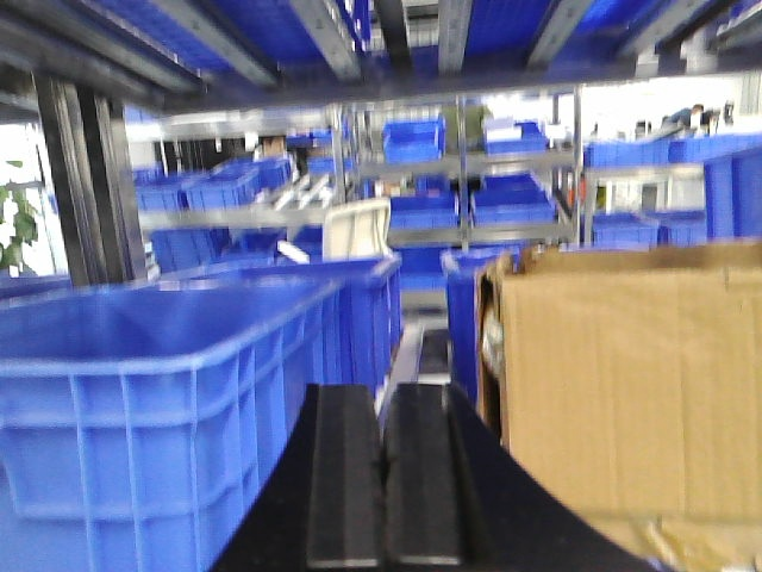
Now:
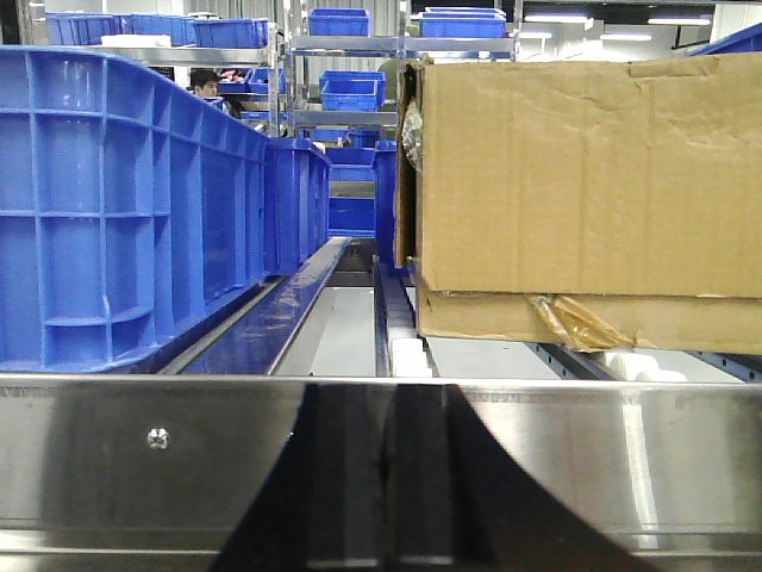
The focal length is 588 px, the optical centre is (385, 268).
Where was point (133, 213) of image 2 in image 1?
[223, 485]
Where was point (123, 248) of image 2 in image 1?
[215, 521]
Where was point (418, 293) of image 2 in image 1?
hidden
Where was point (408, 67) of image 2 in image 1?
[484, 278]
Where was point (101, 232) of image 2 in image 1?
[195, 523]
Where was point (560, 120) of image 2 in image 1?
[652, 335]
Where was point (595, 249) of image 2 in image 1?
[703, 471]
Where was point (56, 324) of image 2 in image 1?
out of view
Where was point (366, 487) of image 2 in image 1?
on the gripper
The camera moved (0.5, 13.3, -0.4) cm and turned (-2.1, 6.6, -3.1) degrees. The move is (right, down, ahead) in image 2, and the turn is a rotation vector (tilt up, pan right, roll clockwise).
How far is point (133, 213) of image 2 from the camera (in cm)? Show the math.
Same point in image 1: (223, 485)
Lens distortion: small
With the camera's turn undone = (223, 485) rotated by (2.1, -6.6, 3.1) degrees = (139, 458)
Disparity in y = 458 - 213 = 245 px
Pixels from centre = 458 - 268 = 190 px
Depth = (focal length · move down - pixels from centre · move ahead) / disparity = (588 · 13.3 - 190 · (-0.4)) / 245 = (7820.4 - (-76)) / 245 = 7896.4 / 245 = 32.2 cm
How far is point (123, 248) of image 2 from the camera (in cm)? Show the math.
Same point in image 1: (215, 521)
Lens distortion: small
With the camera's turn undone = (215, 521) rotated by (2.1, -6.6, 3.1) degrees = (128, 494)
Disparity in y = 494 - 248 = 246 px
Pixels from centre = 494 - 268 = 226 px
Depth = (focal length · move down - pixels from centre · move ahead) / disparity = (588 · 13.3 - 226 · (-0.4)) / 246 = (7820.4 - (-90.4)) / 246 = 7910.8 / 246 = 32.2 cm
